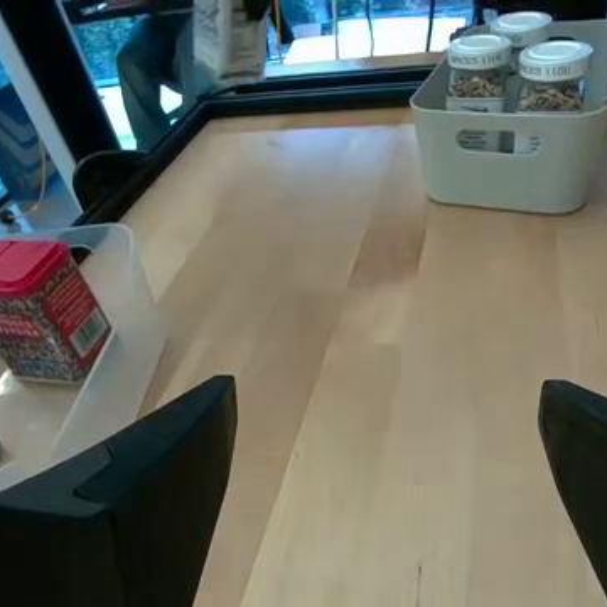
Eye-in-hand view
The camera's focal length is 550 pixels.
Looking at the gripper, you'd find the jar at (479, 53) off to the right in this shot.
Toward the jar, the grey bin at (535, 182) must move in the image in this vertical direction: up.
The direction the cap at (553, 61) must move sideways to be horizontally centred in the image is left.
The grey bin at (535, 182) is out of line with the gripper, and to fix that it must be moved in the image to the left.
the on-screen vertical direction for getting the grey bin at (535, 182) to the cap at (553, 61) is up
